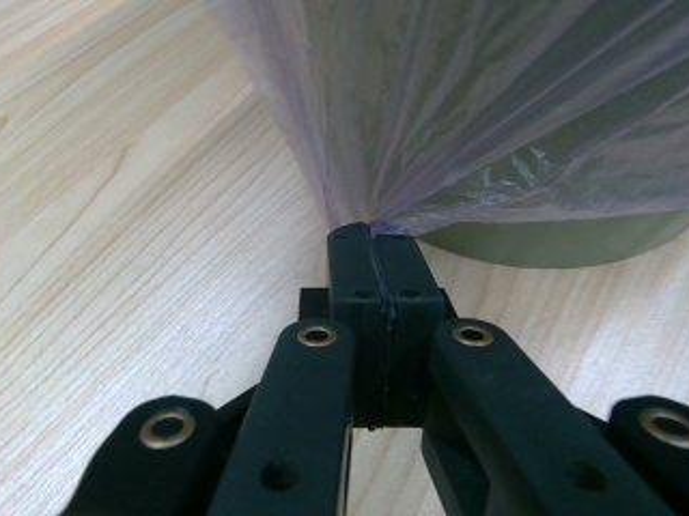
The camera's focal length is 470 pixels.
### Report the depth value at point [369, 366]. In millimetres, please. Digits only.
86

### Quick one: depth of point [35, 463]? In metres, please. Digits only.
0.127

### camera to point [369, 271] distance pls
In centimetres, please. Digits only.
9.2

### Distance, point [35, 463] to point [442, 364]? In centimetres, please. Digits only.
12.2

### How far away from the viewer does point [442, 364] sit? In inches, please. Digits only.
2.9

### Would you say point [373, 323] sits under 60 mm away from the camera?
no

